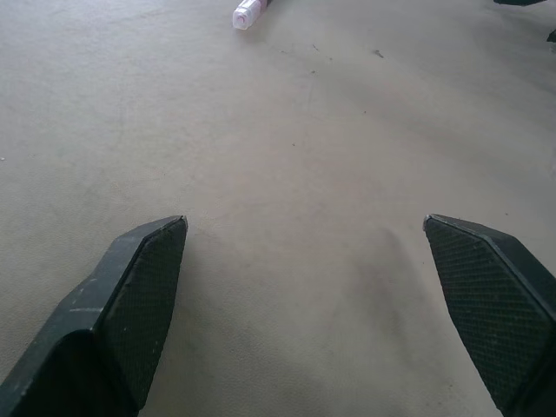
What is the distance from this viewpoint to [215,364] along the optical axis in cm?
8.5

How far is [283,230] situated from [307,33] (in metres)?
0.135

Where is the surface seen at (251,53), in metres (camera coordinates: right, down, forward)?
(-0.014, -0.078, 0.168)

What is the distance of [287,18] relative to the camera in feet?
0.650

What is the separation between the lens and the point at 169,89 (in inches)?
5.45

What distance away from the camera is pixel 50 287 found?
0.085 metres

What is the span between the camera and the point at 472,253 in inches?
3.02

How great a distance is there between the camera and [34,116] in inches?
4.57

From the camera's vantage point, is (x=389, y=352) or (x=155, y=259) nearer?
(x=155, y=259)

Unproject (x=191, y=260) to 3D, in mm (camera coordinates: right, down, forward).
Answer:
(-25, 15, 100)

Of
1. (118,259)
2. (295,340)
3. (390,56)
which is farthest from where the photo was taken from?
(390,56)

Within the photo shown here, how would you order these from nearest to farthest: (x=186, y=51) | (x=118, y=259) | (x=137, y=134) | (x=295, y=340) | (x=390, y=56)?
(x=118, y=259)
(x=295, y=340)
(x=137, y=134)
(x=186, y=51)
(x=390, y=56)

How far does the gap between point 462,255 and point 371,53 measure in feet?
0.499

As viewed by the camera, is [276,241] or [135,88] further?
[135,88]

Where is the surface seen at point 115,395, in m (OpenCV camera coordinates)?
(-0.030, 0.034, 0.061)

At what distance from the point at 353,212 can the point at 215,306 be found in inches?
2.29

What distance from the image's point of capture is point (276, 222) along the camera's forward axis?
11.3 centimetres

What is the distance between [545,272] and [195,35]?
169 millimetres

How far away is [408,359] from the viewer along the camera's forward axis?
0.311 feet

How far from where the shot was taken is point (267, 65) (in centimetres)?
16.5

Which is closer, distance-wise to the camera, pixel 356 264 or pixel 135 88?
pixel 356 264

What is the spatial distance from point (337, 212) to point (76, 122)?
0.097m

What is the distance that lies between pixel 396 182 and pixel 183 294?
91 mm
